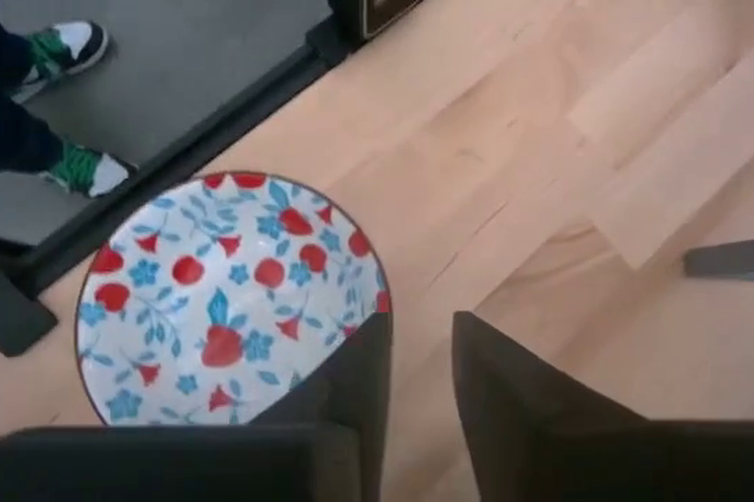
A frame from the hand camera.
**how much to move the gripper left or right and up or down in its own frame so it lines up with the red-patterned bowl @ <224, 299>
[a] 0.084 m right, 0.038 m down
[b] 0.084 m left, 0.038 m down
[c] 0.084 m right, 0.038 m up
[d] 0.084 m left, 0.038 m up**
[b]

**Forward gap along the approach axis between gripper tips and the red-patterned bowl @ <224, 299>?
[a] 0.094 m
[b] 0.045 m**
[a]

